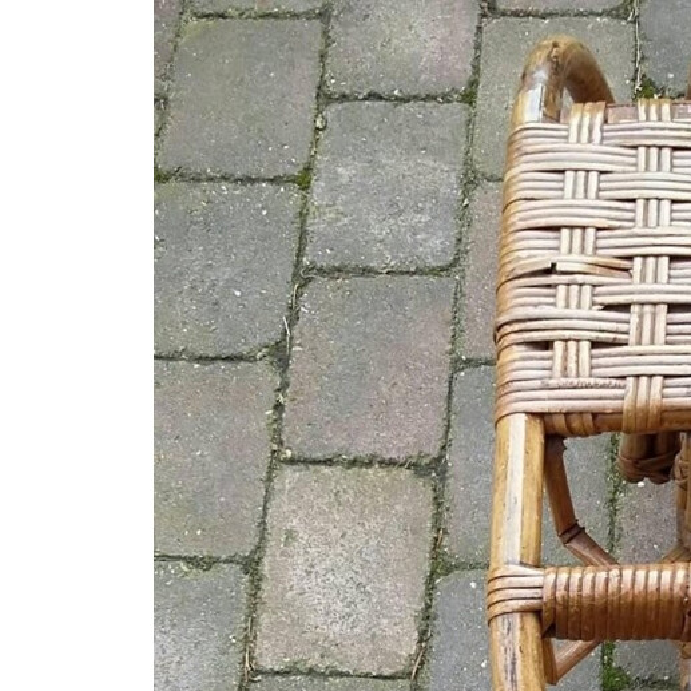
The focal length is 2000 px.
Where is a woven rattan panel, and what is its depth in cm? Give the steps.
Position in the image: (627, 271)
Endpoints: (614, 429), (640, 100)
Apparent span = sqrt((640 - 614)^2 + (429 - 100)^2) = 330 px
Physical span: about 17.7 cm
Depth = focal length * physical span / apparent span = 2000 * 17.7 / 330 = 107.3 cm
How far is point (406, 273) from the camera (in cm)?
177.1
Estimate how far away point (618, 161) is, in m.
1.101
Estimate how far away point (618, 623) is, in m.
0.970
